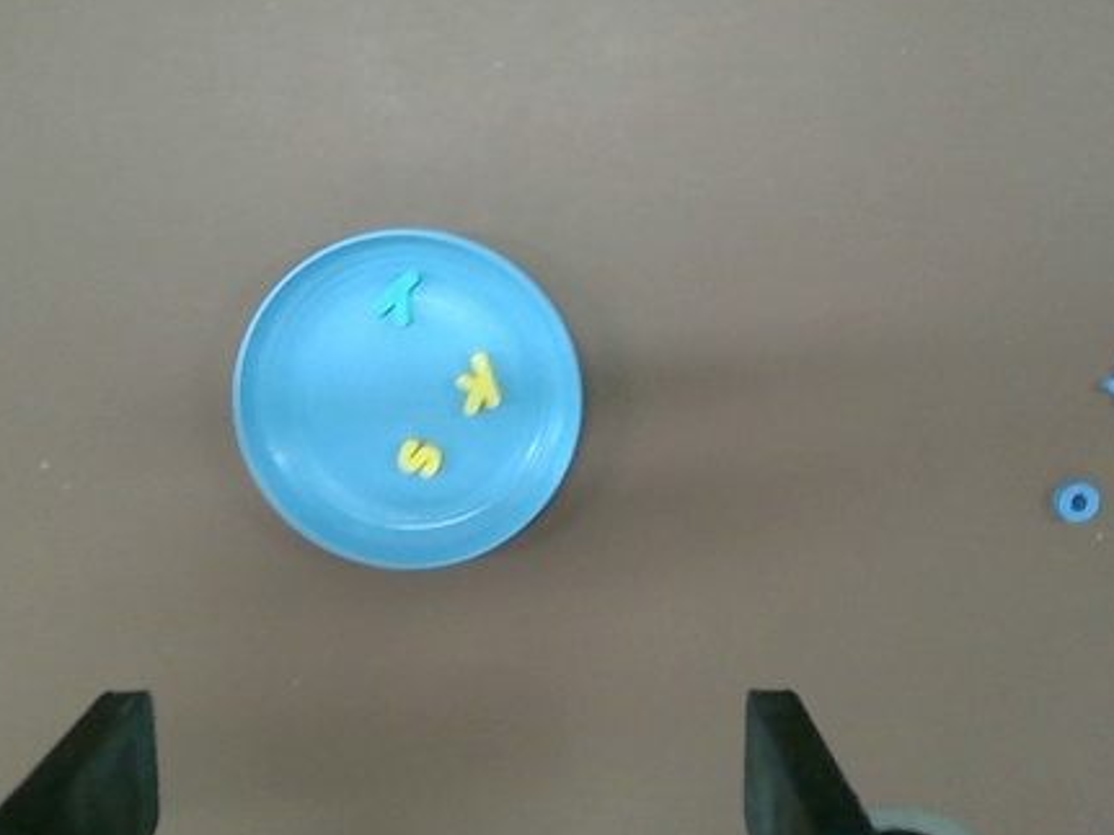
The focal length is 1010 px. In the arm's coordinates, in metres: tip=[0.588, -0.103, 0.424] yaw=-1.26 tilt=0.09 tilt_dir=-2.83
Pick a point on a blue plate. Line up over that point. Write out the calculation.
Blue plate: pixel (316, 401)
Spot straight below the gripper: (499, 312)
Offset right in the image ~ -0.108 m
Offset up in the image ~ -0.051 m
Image right, in the arm's axes = (cos(yaw), sin(yaw)) = (cos(-1.26), sin(-1.26)) = (0.306, -0.952)
Image up, in the arm's axes = (-sin(yaw), cos(yaw)) = (0.952, 0.306)
Move = offset right * image right + offset up * image up = -0.108 * (0.306, -0.952) + (-0.051) * (0.952, 0.306) = (-0.082, 0.087) m
Target = tip + move = (0.588, -0.103) + (-0.082, 0.087) = (0.506, -0.016) m
Length of the move = sqrt((-0.082)**2 + 0.087**2) = 0.120 m
Lined up already (within 0.02 m)? 0.120 >= 0.02, so no
